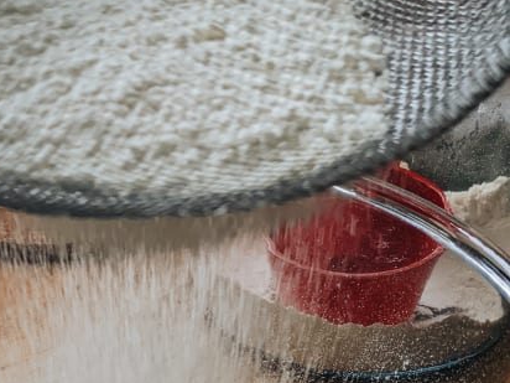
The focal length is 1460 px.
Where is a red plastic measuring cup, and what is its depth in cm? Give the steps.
Location: (357, 260)
Edges: (276, 289), (448, 208)
Apparent size = sqrt((448 - 276)^2 + (289 - 208)^2) = 190 px
Actual size: about 7.5 cm
Depth = focal length * actual size / apparent size = 1460 * 7.5 / 190 = 57.6 cm
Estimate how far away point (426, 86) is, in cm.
44.1
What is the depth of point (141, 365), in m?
0.545
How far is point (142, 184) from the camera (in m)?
0.418
